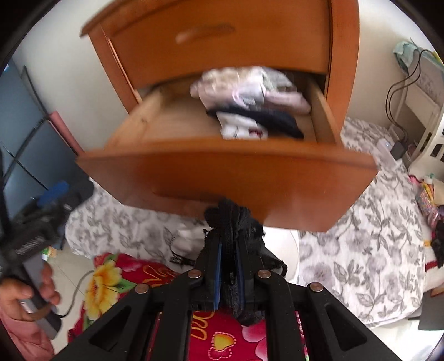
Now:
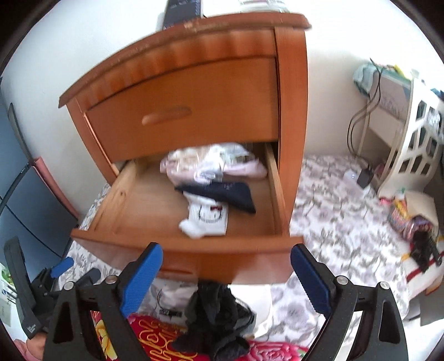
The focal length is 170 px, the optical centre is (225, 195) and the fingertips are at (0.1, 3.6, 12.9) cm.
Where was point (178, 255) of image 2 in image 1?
[213, 161]
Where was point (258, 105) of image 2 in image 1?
[308, 34]
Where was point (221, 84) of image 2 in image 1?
[269, 7]
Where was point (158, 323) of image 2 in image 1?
[167, 271]
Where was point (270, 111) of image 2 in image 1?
[320, 42]
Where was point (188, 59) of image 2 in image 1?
out of view
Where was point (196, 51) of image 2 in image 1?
out of view
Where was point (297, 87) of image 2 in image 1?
[350, 24]
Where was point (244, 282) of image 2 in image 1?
[278, 224]
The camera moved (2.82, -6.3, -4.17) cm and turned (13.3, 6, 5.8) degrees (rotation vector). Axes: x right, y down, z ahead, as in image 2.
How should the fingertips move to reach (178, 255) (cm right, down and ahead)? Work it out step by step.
Same point in image 1: (213, 161)
Lens distortion: too large to triangulate
Estimated depth ≈ 18.3 cm
Right of the camera ≈ -5.4 cm
Down from the camera ≈ 7.0 cm
Offset = (right, down, depth) - fingertips = (-5.4, 7.0, 18.3) - (0.1, 3.6, 12.9) = (-5.5, 3.4, 5.4) cm
Between the fingers? no
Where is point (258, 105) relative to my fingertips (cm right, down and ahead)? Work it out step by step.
Same point in image 1: (308, 34)
Lens distortion: too large to triangulate
Estimated depth ≈ 24.1 cm
Right of the camera ≈ 5.3 cm
Down from the camera ≈ -14.2 cm
Offset = (right, down, depth) - fingertips = (5.3, -14.2, 24.1) - (0.1, 3.6, 12.9) = (5.2, -17.8, 11.2) cm
Between the fingers? no
